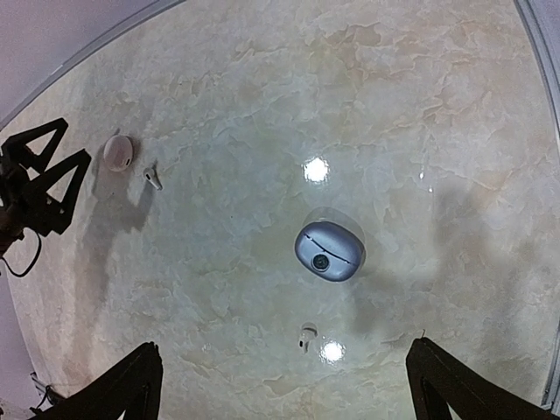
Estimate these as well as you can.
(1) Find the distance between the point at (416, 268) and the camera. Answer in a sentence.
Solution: The depth is 263 mm.
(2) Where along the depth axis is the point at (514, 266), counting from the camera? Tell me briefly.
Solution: 230 mm.
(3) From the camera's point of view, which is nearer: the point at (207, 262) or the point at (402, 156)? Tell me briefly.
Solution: the point at (402, 156)
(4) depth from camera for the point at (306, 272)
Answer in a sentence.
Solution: It's about 297 mm away.
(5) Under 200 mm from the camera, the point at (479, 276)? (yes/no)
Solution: No.
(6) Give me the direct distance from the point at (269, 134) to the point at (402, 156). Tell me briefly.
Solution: Just about 134 mm.
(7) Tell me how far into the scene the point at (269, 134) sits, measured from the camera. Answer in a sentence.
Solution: It's about 300 mm away.
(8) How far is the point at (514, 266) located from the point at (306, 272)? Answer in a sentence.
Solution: It comes to 216 mm.
